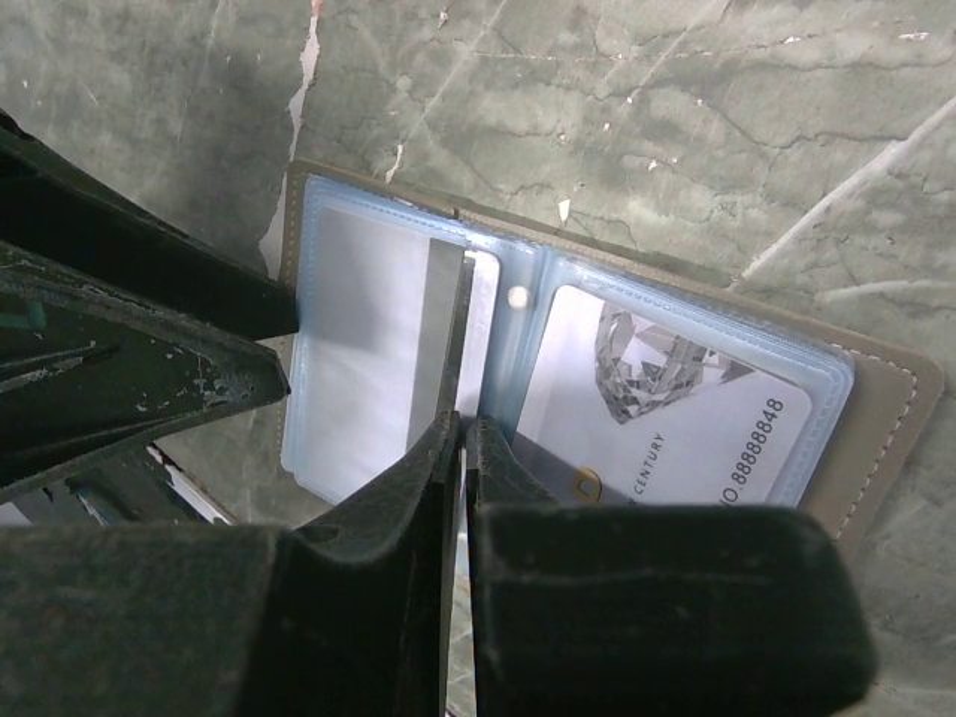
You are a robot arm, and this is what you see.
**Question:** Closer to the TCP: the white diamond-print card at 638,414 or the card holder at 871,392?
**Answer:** the white diamond-print card

